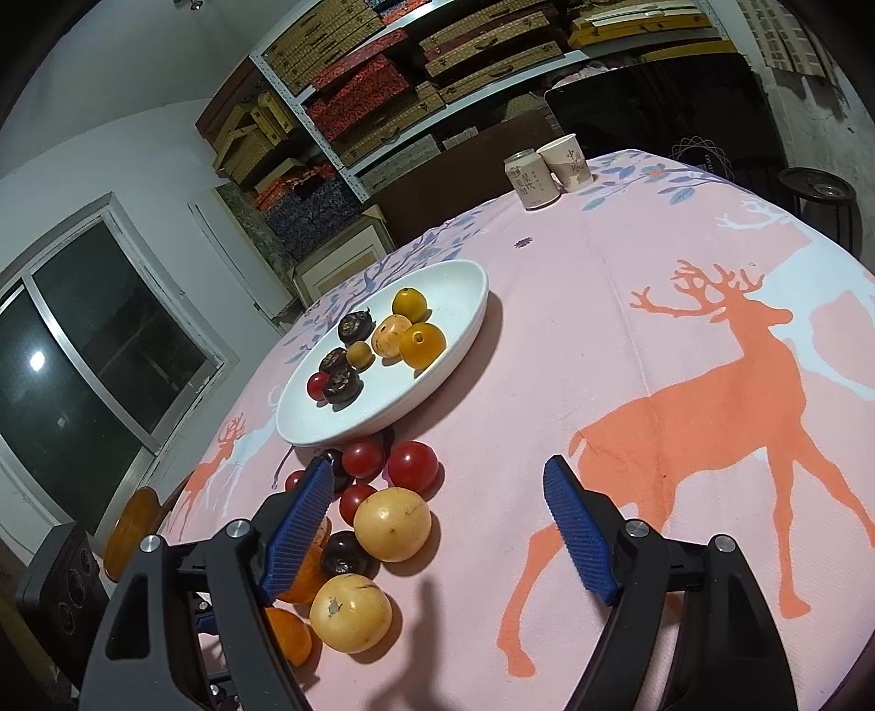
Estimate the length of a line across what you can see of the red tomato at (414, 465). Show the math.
True size ≈ 2.9 cm
Edges: (389, 459), (437, 472)
Apparent size = √((437 − 389)² + (472 − 459)²) = 50 px
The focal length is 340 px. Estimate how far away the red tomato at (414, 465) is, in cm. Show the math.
Distance from the camera = focal length × true size ÷ apparent size = 340 × 2.9 ÷ 50 = 19.7 cm
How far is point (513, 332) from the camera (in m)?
0.265
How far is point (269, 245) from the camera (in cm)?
163.5
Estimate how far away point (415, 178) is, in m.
1.270
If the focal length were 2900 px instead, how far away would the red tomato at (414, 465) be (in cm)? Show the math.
Distance from the camera = focal length × true size ÷ apparent size = 2900 × 2.9 ÷ 50 = 168.2 cm
